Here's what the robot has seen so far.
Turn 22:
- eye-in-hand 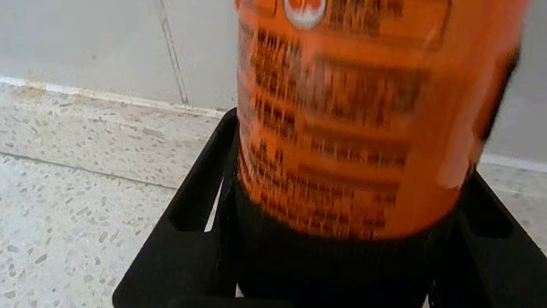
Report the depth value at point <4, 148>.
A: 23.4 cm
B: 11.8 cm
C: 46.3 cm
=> A
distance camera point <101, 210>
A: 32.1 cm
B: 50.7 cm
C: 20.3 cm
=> C
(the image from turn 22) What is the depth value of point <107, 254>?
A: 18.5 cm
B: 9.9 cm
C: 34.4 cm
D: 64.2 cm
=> A
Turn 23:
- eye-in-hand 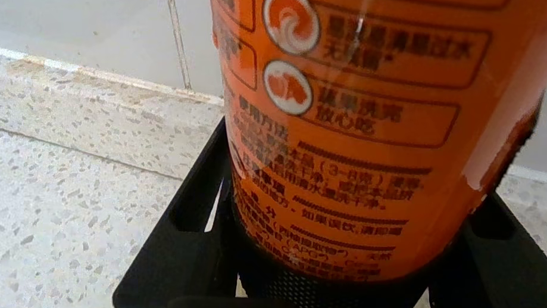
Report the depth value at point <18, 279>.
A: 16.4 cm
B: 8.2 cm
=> A
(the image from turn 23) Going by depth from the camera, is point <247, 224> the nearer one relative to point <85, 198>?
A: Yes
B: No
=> A
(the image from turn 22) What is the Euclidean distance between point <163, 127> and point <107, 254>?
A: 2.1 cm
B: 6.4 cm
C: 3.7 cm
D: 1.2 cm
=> B
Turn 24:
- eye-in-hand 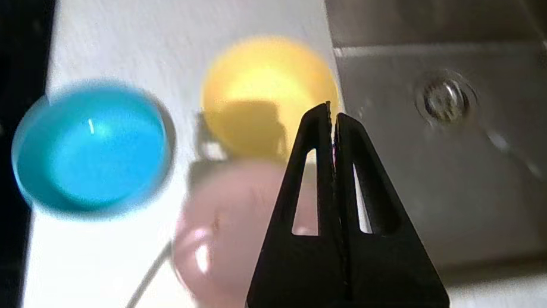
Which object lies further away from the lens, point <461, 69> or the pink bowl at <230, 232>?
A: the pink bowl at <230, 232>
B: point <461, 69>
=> B
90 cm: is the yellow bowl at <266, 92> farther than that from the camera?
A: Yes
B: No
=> B
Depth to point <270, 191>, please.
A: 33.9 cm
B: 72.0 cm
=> A
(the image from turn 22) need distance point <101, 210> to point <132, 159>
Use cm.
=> 3.0 cm
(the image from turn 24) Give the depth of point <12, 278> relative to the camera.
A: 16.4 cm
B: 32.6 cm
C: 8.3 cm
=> B
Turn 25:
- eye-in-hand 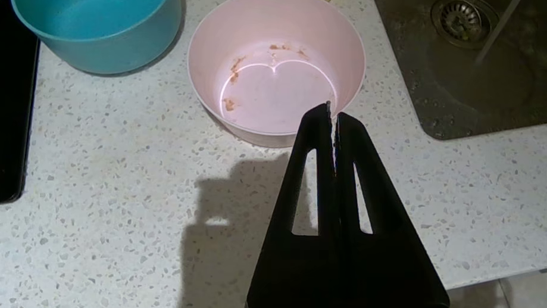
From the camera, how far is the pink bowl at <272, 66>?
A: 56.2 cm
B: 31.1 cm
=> B
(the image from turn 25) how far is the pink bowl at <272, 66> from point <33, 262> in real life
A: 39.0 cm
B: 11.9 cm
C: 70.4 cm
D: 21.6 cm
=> D
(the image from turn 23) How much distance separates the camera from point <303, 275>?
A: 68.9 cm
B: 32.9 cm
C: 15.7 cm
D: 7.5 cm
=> D
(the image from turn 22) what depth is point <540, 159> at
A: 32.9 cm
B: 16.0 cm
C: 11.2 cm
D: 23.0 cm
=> B
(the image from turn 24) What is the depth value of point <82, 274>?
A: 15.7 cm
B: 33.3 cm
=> B
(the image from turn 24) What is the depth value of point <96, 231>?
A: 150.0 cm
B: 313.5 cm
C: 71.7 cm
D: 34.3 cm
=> D
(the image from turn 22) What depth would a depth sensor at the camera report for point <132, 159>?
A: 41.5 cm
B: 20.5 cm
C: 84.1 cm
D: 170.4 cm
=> B
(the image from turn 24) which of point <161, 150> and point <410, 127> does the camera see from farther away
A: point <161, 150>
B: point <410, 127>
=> B
